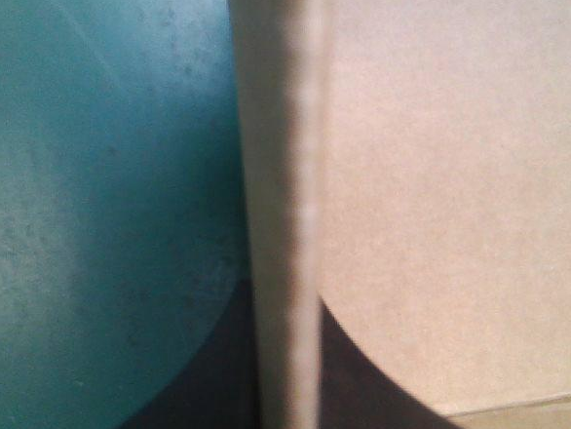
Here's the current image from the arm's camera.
the point at (101, 357) depth from viewpoint: 0.21 m
lens-to-point at (297, 274) distance: 0.20 m
farther one between the point at (467, 274) and the point at (233, 407): the point at (467, 274)
estimated depth of the point at (339, 406): 0.07 m
estimated depth of the point at (46, 207): 0.19 m
range to the point at (360, 382): 0.08 m
the point at (360, 382) ↔ the point at (46, 207) distance: 0.16 m
